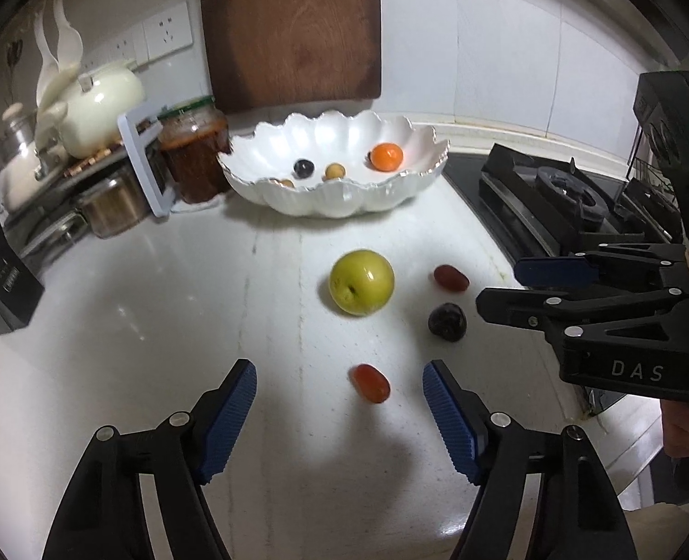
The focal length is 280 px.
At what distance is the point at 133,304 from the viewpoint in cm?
23.6

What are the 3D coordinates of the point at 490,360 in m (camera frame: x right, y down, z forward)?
(0.108, 0.058, 0.184)

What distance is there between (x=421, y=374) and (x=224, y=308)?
0.168m

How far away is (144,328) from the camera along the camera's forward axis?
0.705 ft

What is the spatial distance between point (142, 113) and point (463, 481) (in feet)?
1.634

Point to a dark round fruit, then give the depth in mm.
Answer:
(304, 168), 351 mm

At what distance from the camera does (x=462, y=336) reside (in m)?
0.190

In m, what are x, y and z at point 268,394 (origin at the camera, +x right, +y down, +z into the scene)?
(-0.052, 0.077, 0.176)

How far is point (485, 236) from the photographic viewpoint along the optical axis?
0.281m

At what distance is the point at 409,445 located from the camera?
14.8 cm

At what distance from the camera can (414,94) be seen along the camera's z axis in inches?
16.24

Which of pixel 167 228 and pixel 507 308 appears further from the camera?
pixel 167 228

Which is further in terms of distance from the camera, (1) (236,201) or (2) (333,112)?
(2) (333,112)

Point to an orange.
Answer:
[387,155]

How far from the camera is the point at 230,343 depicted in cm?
20.4

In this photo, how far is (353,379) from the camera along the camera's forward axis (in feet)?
0.597

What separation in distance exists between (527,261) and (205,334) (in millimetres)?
245

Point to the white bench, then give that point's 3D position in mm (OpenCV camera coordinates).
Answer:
[159,322], at (-171, 38, 219)

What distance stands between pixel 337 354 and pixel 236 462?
0.103 m

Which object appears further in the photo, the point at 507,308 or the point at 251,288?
the point at 251,288
